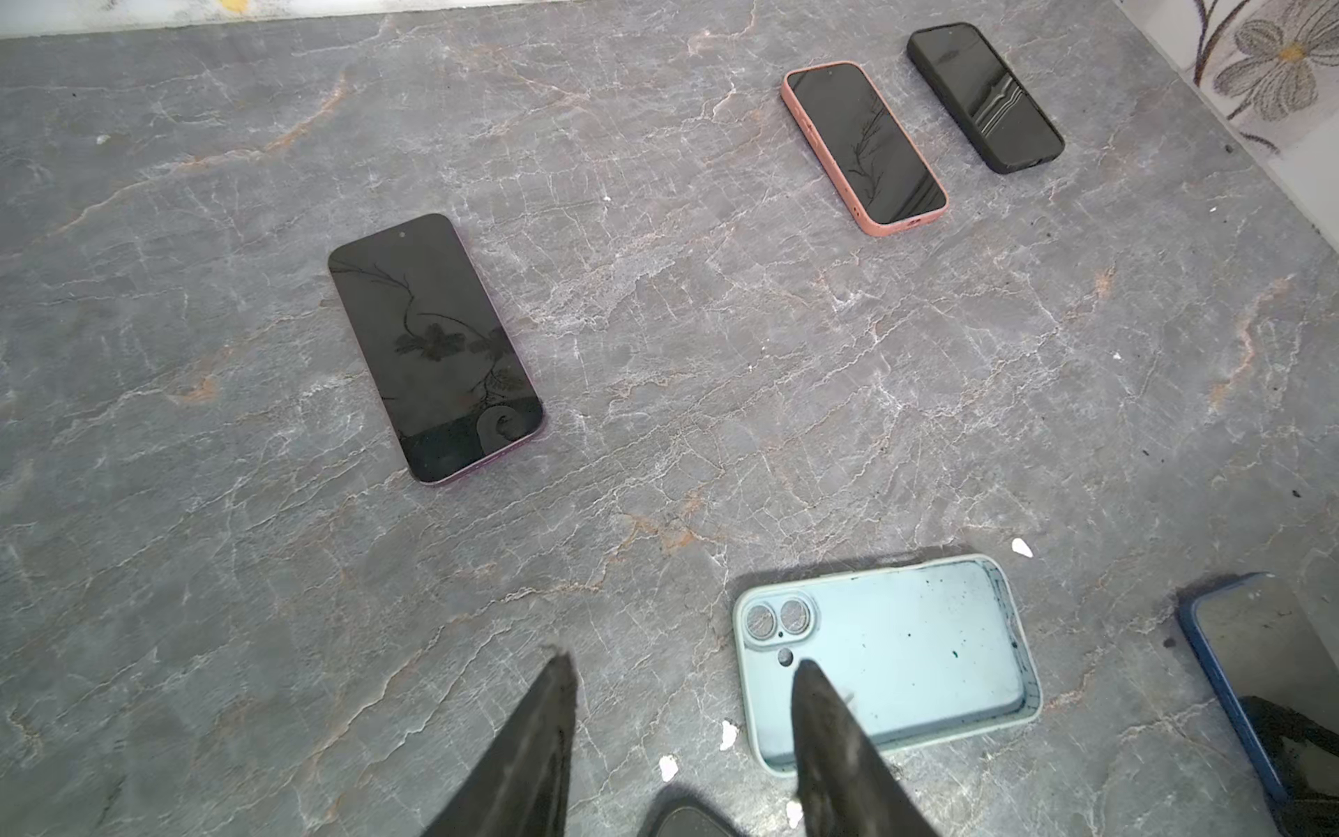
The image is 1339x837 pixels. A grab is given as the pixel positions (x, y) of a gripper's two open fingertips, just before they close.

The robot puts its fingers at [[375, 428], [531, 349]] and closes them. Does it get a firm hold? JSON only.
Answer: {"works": true}

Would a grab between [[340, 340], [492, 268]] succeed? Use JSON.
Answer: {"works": true}

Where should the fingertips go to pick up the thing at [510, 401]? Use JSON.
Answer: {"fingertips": [[353, 379], [514, 311]]}

